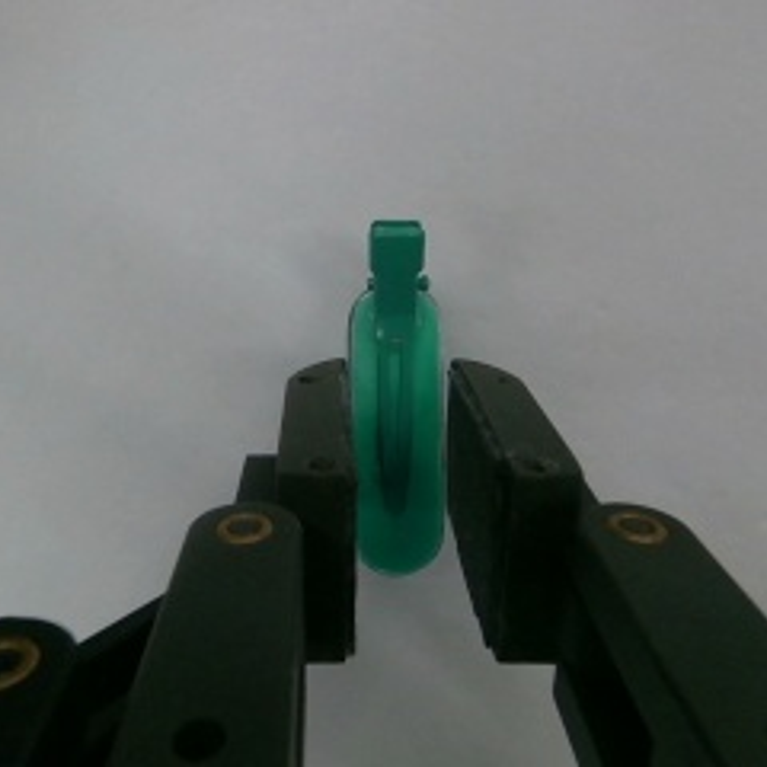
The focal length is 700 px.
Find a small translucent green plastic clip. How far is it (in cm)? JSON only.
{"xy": [394, 314], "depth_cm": 9.5}
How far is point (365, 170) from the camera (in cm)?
12.8
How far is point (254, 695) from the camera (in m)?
0.051
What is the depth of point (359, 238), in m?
0.128
